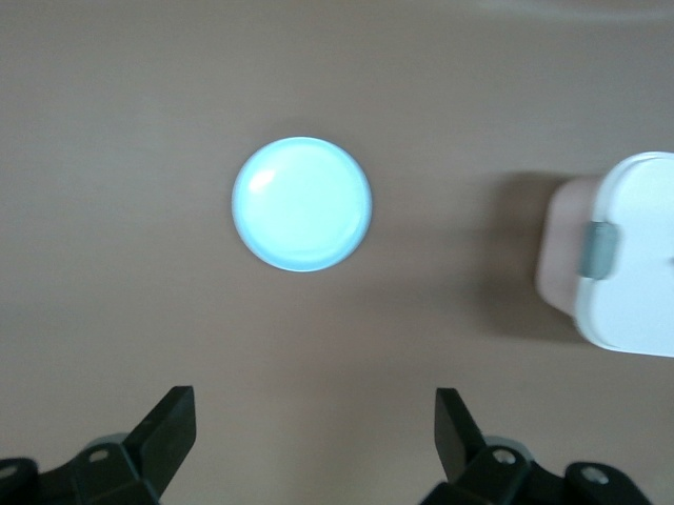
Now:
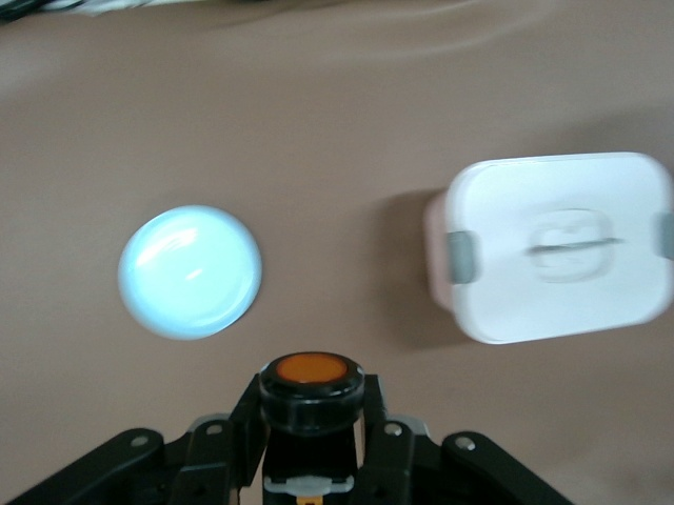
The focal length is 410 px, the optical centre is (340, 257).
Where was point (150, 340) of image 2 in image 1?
[246, 264]
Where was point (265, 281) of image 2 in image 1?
[370, 231]
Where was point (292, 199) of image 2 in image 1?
[416, 152]
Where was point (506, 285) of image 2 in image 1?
[638, 291]
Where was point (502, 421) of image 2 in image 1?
[571, 428]
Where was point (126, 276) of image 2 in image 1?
[238, 195]
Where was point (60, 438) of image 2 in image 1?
[146, 337]
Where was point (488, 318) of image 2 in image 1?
[609, 321]
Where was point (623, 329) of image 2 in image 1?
out of view
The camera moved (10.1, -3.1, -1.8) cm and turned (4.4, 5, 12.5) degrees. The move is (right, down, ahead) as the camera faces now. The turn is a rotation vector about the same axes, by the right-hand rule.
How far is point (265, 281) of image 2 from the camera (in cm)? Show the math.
Same point in image 1: (370, 231)
Lens distortion: small
With the camera's turn undone = (370, 231) rotated by (-4.4, -5, -12.5) degrees = (332, 260)
Shift in x = 332 - 265 = 67 px
Pixels from centre = 332 - 340 = -8 px
Depth = (focal length * move right - pixels from centre * move ahead) / shift = (410 * 10.1 - (-8) * (-1.8)) / 67 = (4141 - 14.4) / 67 = 4126.6 / 67 = 61.6 cm
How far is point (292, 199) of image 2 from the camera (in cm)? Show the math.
Same point in image 1: (416, 152)
Lens distortion: small
With the camera's turn undone = (416, 152) rotated by (-4.4, -5, -12.5) degrees = (358, 176)
Shift in x = 358 - 292 = 66 px
Pixels from centre = 358 - 340 = 18 px
Depth = (focal length * move right - pixels from centre * move ahead) / shift = (410 * 10.1 - 18 * (-1.8)) / 66 = (4141 - (-32.4)) / 66 = 4173.4 / 66 = 63.2 cm
